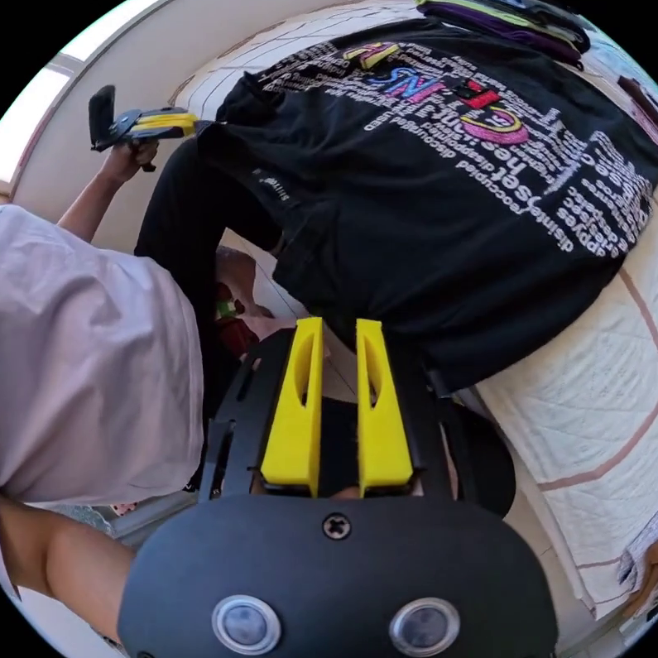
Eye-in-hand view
[request] Give the 3D distance separating the spot at column 516, row 357 and the spot at column 502, row 407.
[reply] That's roughly 5.3 cm.
[request] i need the depth for the spot at column 161, row 431
[reply] I'd estimate 18.7 cm.
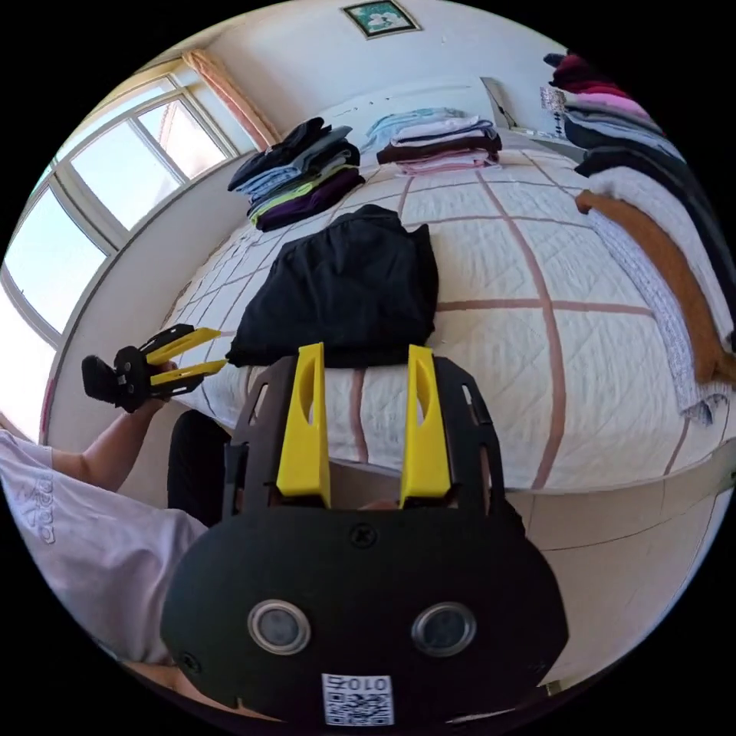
[request] Give the 3D distance separating the spot at column 467, row 263 and the spot at column 325, row 297.
[reply] That's roughly 16.2 cm.
[request] i need the depth for the spot at column 307, row 445
[reply] I'd estimate 7.0 cm.
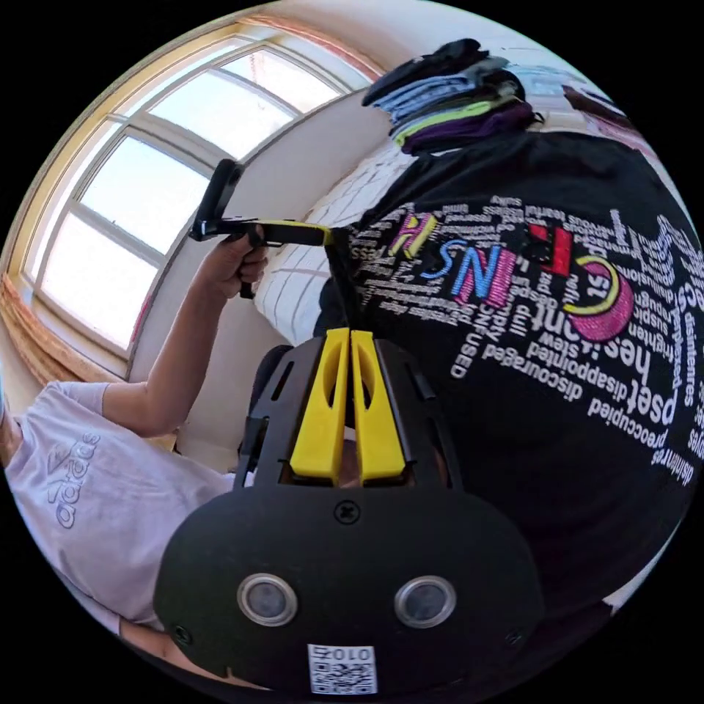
[request] Give the 3D distance separating the spot at column 418, row 195 and the spot at column 361, row 221.
[reply] That's roughly 10.4 cm.
[request] i need the depth for the spot at column 361, row 221
[reply] I'd estimate 30.3 cm.
